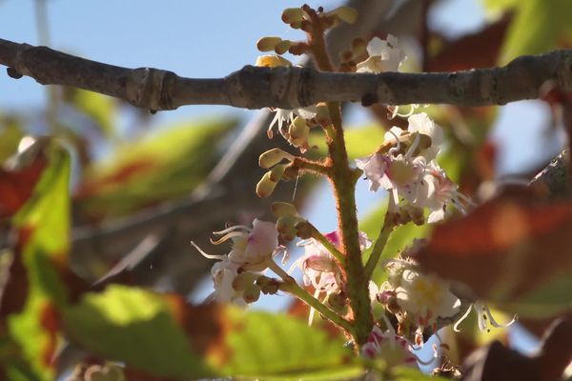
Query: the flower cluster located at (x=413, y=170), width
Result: 3.6 cm
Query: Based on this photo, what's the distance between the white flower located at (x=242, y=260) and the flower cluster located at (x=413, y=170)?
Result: 6.8 cm
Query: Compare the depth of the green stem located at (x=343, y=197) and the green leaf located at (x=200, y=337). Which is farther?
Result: The green stem
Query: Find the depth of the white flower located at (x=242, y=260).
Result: 56.0 cm
